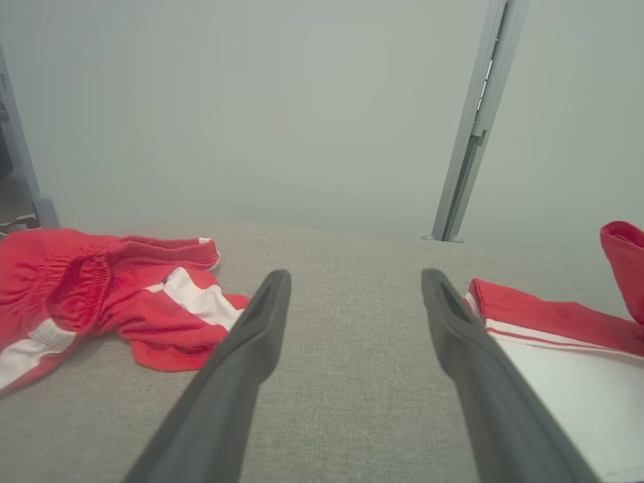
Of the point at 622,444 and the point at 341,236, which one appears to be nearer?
the point at 622,444

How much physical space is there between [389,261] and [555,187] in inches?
22.71

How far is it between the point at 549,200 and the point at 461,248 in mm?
448

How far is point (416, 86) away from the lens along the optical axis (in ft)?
2.147

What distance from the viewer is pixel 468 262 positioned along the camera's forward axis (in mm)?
409

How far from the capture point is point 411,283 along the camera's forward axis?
1.145ft

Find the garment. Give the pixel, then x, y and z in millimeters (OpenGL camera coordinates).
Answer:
[603,396], at (202, -112, -204)

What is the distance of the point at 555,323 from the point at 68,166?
0.961 metres

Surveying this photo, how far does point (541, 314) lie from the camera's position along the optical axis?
266 mm

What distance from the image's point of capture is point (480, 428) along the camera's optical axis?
0.060m

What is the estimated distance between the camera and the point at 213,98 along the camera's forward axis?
700 mm

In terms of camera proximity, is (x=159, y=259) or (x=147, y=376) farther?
(x=159, y=259)

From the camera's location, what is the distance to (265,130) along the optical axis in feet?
2.355

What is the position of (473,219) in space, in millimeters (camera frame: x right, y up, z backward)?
(368, 53, -767)

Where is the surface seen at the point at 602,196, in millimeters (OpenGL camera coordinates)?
(661, 110, -696)

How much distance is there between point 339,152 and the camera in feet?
2.370

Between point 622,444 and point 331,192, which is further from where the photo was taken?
point 331,192

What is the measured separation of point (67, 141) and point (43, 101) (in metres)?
0.084
